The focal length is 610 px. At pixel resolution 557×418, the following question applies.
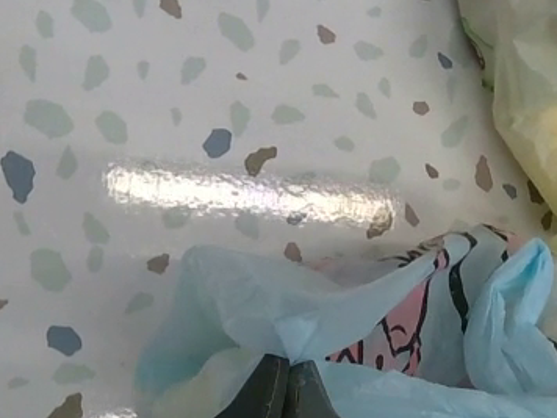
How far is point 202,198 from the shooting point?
0.295m

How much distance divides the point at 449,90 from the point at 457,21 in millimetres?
40

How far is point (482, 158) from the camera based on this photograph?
0.350 meters

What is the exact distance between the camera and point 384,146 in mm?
329

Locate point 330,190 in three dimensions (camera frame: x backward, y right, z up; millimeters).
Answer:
(-317, 27, 9)

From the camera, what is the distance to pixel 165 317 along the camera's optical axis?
28.5 cm

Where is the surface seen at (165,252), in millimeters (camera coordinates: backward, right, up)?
(-287, -52, -21)

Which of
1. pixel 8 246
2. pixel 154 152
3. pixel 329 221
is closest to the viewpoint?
pixel 8 246

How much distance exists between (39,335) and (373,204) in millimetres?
174

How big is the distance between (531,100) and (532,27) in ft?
0.121

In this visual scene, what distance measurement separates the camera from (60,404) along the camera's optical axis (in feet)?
0.879

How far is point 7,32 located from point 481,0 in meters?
0.220

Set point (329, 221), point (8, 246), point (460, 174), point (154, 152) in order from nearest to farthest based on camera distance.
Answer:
1. point (8, 246)
2. point (154, 152)
3. point (329, 221)
4. point (460, 174)

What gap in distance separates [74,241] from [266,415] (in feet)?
0.654

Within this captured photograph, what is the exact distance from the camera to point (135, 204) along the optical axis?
285 millimetres

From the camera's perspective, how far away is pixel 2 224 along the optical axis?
266 millimetres

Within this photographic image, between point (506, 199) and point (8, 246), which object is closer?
point (8, 246)

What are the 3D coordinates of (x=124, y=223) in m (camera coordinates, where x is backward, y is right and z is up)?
(-0.282, -0.069, -0.007)

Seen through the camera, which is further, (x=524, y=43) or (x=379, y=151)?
(x=379, y=151)

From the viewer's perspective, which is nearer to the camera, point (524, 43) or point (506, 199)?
point (524, 43)

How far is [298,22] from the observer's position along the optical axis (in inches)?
12.46

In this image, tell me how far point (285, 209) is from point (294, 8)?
10.1cm

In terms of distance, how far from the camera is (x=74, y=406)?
270mm
